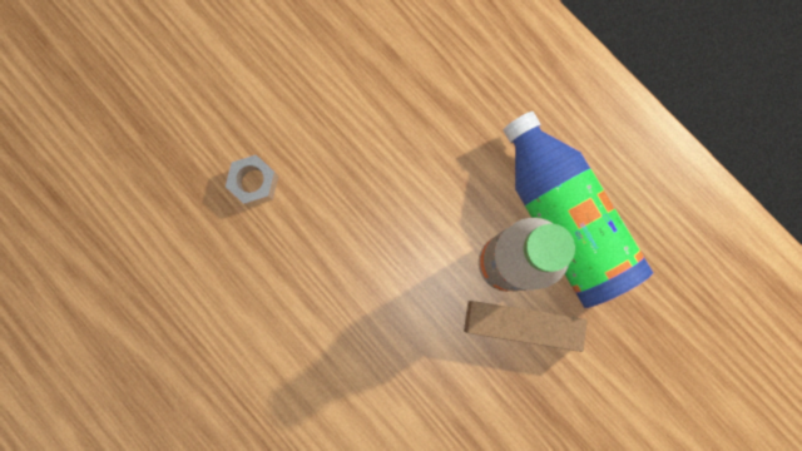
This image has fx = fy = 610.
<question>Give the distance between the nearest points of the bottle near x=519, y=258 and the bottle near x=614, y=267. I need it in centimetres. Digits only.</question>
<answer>0.7</answer>
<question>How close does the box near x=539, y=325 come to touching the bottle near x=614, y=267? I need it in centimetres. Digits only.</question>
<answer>0.9</answer>
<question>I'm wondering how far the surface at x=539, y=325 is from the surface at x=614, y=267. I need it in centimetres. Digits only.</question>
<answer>7.7</answer>
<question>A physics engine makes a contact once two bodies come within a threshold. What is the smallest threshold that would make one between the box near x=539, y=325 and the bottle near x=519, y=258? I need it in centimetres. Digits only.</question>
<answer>1.3</answer>
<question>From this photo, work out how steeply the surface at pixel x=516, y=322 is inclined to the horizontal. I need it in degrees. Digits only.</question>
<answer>0</answer>
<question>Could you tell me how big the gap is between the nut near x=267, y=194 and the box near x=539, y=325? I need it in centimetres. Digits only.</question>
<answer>19.7</answer>
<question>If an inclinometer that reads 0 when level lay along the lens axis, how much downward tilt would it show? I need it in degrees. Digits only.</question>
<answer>83</answer>
